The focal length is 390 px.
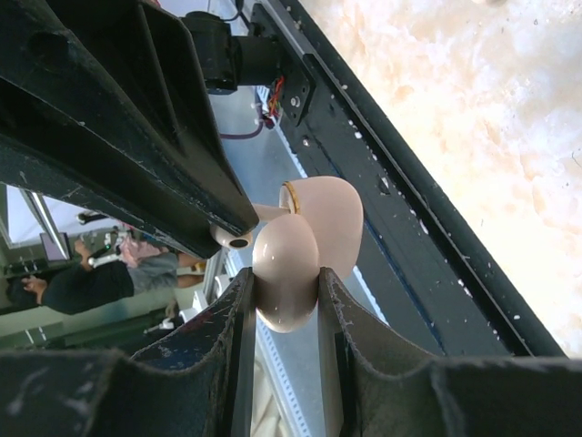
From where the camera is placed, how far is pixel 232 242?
144mm

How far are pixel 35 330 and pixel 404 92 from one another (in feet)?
17.98

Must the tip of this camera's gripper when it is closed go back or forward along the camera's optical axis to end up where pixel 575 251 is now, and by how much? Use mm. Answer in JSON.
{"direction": "forward", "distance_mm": 94}

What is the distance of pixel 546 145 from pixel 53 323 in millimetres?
5504

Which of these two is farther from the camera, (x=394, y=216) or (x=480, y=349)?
(x=394, y=216)

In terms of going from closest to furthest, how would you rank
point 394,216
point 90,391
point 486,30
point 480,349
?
point 90,391 → point 486,30 → point 480,349 → point 394,216

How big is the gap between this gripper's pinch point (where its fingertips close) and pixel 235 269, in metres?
0.74

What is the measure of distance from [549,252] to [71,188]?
0.917 feet

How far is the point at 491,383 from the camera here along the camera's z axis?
0.03 m

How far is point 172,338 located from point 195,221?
6.8 centimetres

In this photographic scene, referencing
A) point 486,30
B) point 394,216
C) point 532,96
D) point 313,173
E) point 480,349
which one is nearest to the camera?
point 532,96

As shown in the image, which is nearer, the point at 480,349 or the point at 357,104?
the point at 480,349

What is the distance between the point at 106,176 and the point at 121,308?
524.1cm

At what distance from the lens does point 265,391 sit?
97.6 cm

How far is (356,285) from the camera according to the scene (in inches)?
18.33

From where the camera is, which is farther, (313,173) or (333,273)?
(313,173)

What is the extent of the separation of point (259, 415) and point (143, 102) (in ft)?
3.23

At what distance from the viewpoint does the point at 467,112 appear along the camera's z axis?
0.30 metres

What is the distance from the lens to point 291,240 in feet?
0.41

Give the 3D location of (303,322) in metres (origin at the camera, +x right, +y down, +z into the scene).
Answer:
(0.004, 0.037, 0.138)

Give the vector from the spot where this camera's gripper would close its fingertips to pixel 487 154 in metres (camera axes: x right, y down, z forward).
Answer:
(0.147, -0.069, 0.139)

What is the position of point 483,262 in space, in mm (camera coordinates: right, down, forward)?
(155, 36, 312)

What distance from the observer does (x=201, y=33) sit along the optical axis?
1.490ft

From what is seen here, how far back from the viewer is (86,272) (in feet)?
10.64

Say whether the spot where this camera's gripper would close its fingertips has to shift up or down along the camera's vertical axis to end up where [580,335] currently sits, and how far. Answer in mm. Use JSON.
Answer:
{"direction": "down", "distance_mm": 55}

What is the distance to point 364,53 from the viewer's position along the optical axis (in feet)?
1.29

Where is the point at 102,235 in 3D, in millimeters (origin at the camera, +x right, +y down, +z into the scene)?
(-1669, 149, 3507)
